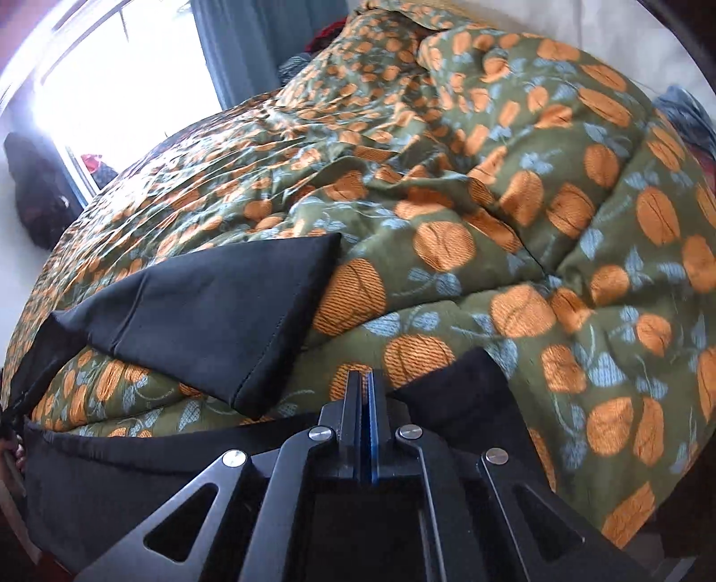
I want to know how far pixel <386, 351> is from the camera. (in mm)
Around 136 mm.
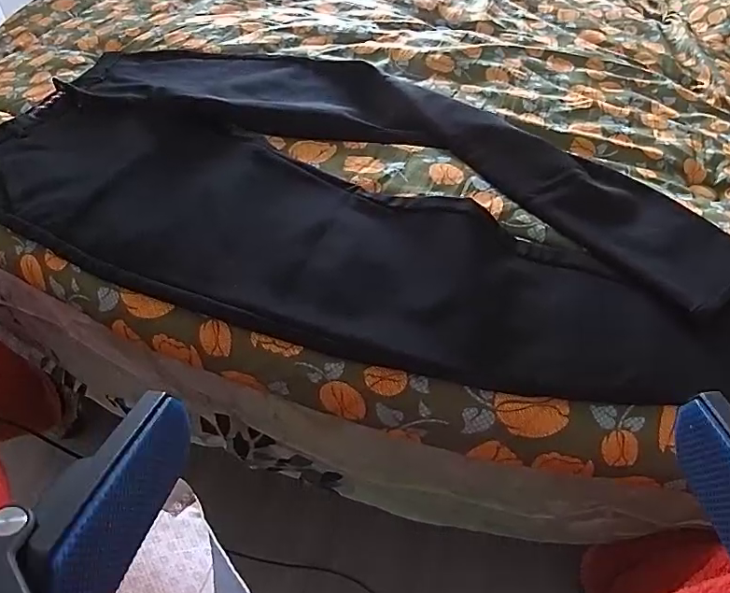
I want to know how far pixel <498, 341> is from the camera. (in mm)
Around 411 mm.
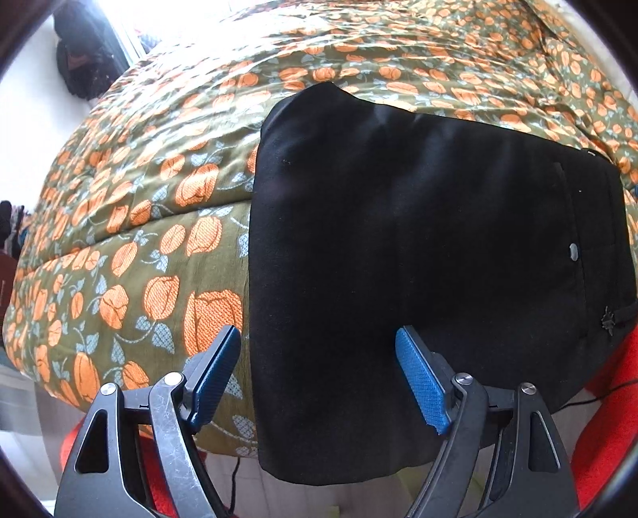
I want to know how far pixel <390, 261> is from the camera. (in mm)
Around 124 mm.
